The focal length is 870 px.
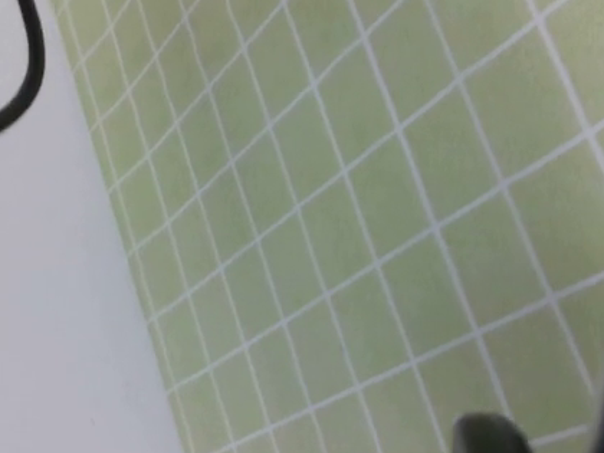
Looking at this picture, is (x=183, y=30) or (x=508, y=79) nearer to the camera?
(x=508, y=79)

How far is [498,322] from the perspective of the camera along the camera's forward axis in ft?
1.201

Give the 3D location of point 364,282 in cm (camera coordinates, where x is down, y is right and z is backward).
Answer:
(2.7, 3.1, -42.5)

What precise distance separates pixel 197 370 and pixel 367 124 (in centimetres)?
21.4

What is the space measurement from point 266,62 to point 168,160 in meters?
0.112

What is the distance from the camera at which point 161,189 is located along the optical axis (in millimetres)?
561

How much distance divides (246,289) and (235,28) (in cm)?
14.8

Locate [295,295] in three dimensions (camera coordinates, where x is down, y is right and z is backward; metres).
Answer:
(0.037, -0.003, -0.467)

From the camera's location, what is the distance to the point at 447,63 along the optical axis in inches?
14.81

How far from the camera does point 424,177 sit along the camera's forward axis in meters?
0.391

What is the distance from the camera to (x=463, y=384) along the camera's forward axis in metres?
0.383

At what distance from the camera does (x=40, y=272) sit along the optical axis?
0.579 m

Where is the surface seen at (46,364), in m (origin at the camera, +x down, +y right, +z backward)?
(0.089, -0.164, -0.556)

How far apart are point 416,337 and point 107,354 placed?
10.38 inches

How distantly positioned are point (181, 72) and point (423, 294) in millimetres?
227

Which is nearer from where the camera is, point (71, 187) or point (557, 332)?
point (557, 332)

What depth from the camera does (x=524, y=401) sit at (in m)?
0.359

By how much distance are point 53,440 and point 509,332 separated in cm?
31.1

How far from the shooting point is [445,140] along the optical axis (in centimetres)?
38.1

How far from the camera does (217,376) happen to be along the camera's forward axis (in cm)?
52.9

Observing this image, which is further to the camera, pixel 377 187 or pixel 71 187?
pixel 71 187
